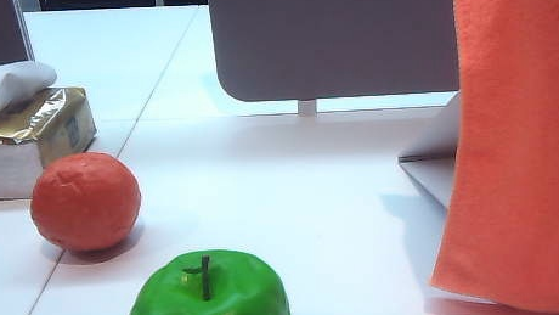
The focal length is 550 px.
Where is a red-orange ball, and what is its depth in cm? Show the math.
Position in the image: (86, 197)
Edges: (85, 152), (85, 249)
Span in pixels = 249 - 152 = 97 px
Real span ≈ 6.9 cm
Distance = focal length × real span / span in pixels = 550 × 6.9 / 97 = 39.1 cm
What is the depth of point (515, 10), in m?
0.271
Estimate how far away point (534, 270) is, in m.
0.316
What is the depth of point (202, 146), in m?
0.583
